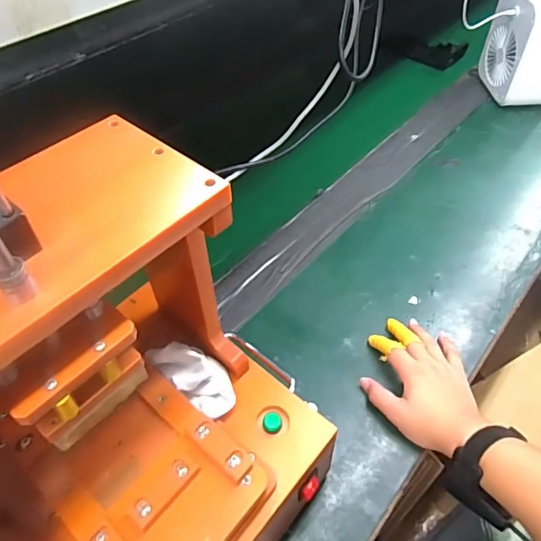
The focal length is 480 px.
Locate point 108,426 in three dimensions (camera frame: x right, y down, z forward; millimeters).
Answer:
(-132, 126, 411)

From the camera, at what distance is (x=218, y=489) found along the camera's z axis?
37.2 cm

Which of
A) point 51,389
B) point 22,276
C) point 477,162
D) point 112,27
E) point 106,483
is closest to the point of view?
point 22,276

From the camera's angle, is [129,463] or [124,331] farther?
[129,463]

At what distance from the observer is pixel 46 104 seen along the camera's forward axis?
3.687ft

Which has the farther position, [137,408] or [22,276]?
[137,408]

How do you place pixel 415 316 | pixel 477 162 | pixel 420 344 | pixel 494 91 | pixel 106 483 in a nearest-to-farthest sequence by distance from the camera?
pixel 106 483
pixel 420 344
pixel 415 316
pixel 477 162
pixel 494 91

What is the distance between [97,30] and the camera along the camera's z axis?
3.907 ft

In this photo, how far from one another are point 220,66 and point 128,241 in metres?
1.342

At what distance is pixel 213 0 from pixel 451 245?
109.3cm

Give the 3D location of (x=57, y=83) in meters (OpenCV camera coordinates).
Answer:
(-0.507, -0.446, 1.130)

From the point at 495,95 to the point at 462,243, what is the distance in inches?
17.29

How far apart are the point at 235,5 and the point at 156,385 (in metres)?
1.329

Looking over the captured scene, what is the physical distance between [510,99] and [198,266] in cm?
82.9

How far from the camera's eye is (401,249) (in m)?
0.706

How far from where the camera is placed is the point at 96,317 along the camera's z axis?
0.297m

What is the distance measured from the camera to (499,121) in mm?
959

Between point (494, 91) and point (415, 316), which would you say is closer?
point (415, 316)

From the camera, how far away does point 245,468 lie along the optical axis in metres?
0.379

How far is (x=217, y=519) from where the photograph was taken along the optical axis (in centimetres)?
36.4

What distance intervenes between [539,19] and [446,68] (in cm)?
26.8

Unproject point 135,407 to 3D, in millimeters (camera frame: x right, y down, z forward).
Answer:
(-113, 114, 421)

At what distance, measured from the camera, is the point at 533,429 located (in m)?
0.852
